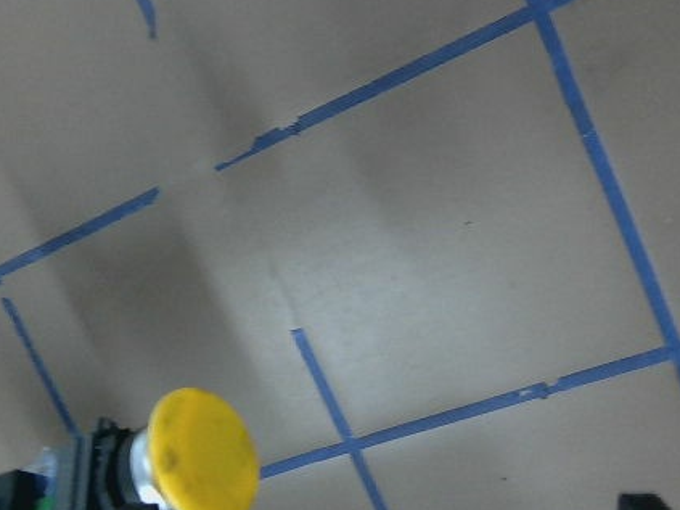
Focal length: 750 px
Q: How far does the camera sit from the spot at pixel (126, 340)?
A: The camera is 65.4cm from the spot at pixel (126, 340).
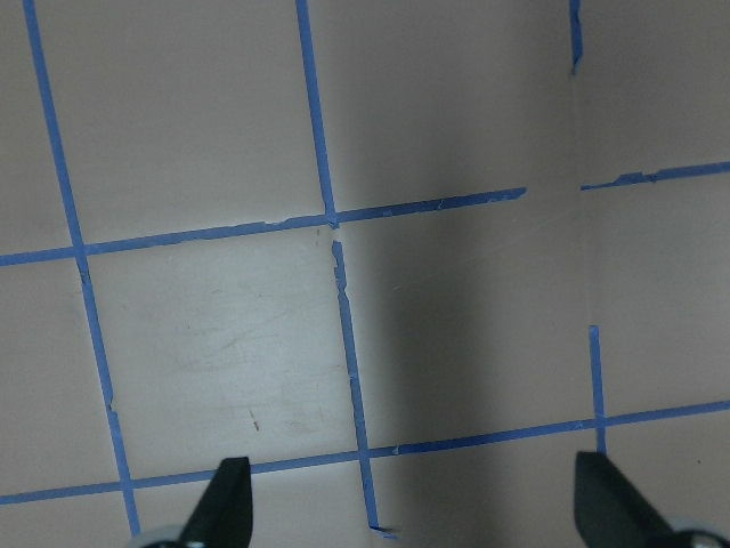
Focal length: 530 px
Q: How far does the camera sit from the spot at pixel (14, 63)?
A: The camera is 47.7cm from the spot at pixel (14, 63).
